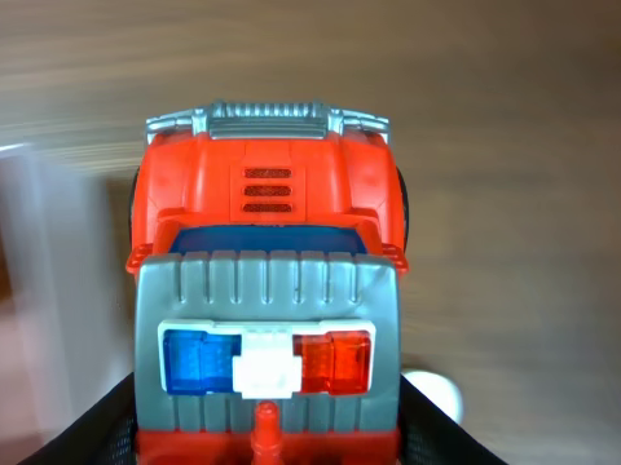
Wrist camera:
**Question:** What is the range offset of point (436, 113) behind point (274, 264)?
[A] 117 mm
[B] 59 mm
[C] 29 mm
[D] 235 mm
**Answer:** D

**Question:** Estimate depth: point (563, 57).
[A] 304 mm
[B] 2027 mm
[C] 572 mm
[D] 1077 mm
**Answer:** A

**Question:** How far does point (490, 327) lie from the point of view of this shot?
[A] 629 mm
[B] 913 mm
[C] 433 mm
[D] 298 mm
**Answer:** D

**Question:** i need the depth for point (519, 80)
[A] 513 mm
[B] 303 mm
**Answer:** B

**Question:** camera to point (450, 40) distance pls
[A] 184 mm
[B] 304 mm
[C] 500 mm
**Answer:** B

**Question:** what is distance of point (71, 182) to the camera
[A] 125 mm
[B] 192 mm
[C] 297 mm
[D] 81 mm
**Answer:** C

